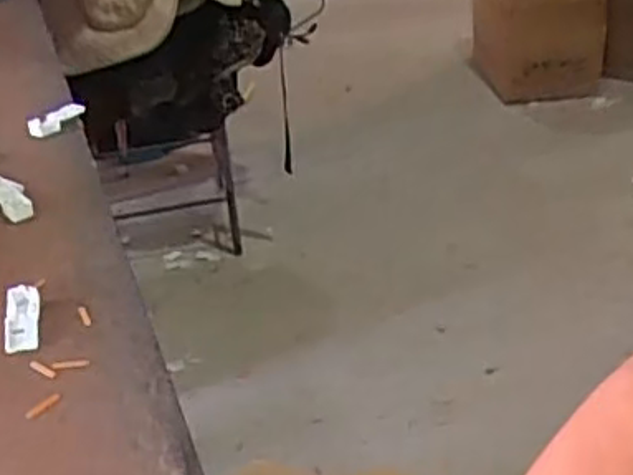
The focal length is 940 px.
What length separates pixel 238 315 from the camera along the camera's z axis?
179.0 cm

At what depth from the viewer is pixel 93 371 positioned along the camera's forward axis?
21.69 inches

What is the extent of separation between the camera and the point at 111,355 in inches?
22.24

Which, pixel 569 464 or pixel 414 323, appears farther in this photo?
pixel 414 323

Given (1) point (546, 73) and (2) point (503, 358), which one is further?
(1) point (546, 73)

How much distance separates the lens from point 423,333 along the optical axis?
181.9 cm

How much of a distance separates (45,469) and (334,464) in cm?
108.8

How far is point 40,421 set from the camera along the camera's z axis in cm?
51.4

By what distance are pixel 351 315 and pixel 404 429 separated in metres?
0.308

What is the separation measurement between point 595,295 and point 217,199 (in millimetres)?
830

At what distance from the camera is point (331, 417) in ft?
5.186

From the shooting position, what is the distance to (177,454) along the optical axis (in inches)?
18.98

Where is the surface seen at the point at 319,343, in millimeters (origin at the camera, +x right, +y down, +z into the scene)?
(6, 195, 1732)

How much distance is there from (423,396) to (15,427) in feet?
3.958

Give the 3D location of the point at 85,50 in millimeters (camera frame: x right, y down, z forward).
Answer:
(-402, -325, 1625)

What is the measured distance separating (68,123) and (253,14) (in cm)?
92.3

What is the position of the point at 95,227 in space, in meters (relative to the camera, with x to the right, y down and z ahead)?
(-0.166, -0.007, 0.699)

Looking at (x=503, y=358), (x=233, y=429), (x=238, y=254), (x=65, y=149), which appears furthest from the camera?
(x=238, y=254)

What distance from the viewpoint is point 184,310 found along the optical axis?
1.796 m

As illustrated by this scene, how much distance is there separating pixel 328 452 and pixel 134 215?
0.743 meters

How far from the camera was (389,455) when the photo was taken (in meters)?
1.551

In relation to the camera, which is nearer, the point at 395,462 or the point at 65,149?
the point at 65,149

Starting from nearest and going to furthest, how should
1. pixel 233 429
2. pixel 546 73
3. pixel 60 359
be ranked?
1. pixel 60 359
2. pixel 233 429
3. pixel 546 73
